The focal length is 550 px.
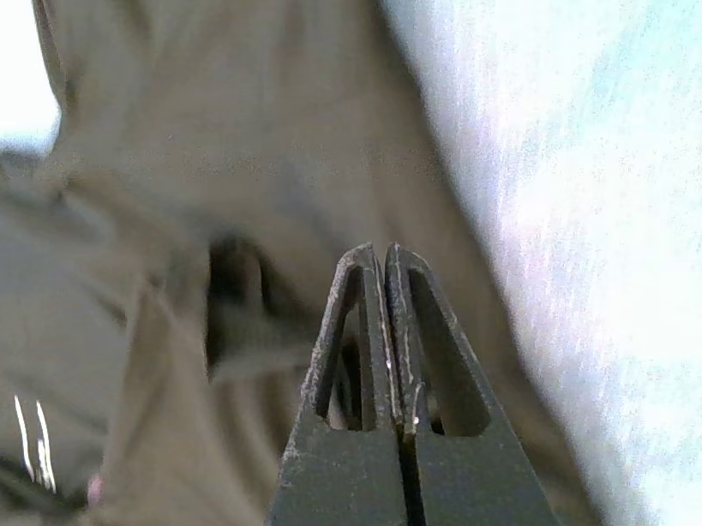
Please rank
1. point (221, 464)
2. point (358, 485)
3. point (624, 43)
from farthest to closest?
1. point (221, 464)
2. point (624, 43)
3. point (358, 485)

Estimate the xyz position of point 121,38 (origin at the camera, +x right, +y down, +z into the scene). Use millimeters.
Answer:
(-98, -95, 233)

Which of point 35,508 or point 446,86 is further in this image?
point 35,508

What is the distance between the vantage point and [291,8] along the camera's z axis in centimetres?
19.8

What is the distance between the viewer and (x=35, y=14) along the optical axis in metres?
0.26

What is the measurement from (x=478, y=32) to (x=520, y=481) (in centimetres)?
14.9

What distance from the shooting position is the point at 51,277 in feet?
0.93

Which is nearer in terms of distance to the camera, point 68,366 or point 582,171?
point 582,171

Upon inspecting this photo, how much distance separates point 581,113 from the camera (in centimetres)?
16.9

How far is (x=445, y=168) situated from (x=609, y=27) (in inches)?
2.41

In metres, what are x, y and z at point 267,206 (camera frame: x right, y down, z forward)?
(-0.032, -0.021, 0.206)

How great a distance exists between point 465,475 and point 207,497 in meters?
0.20

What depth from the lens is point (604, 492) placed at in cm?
18.4

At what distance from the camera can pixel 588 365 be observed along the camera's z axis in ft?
0.59

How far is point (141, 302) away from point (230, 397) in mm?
52

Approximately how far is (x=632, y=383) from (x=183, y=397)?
17.0 centimetres

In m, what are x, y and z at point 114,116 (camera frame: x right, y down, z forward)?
(-0.101, -0.062, 0.232)

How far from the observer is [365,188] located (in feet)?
0.61

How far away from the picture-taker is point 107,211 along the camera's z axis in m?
0.24

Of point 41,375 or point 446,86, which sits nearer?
point 446,86

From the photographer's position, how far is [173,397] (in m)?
0.23

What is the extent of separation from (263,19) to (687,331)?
0.577 ft

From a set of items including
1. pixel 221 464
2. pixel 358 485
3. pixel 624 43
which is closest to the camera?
pixel 358 485
